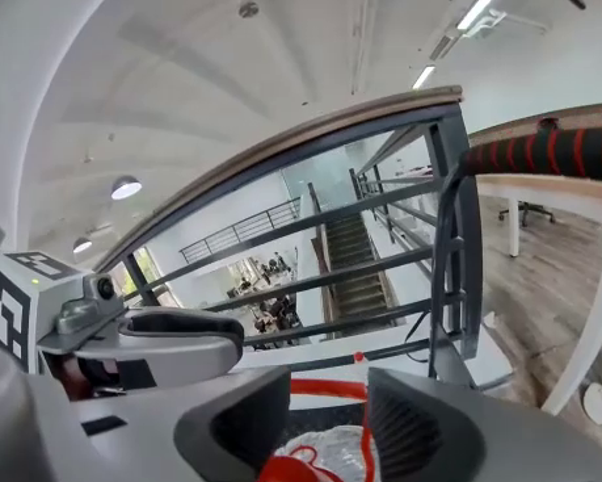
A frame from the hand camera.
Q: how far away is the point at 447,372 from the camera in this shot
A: 26.5 centimetres
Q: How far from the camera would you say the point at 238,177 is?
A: 53.4 centimetres
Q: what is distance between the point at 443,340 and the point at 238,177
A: 61.9 centimetres
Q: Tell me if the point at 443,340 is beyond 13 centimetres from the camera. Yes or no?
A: yes
